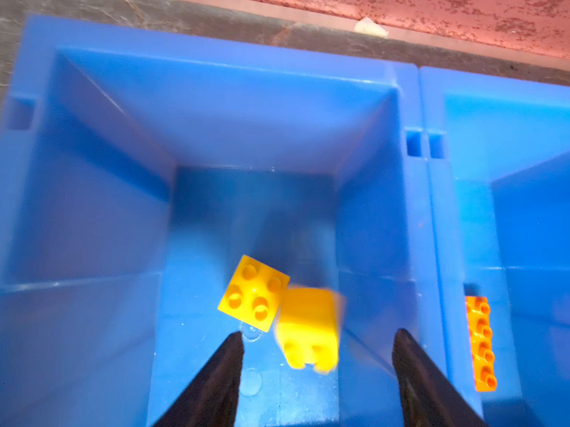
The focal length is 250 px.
The end-effector-frame vertical offset from the gripper line to the blue container at (179,153) comes out to 3.8 centimetres up.
From the end effector fingertips to the yellow brick at (307,326) it is 5.4 centimetres.
The yellow lego at (257,285) lies ahead of the gripper tips, along the gripper axis, by 5.2 centimetres.
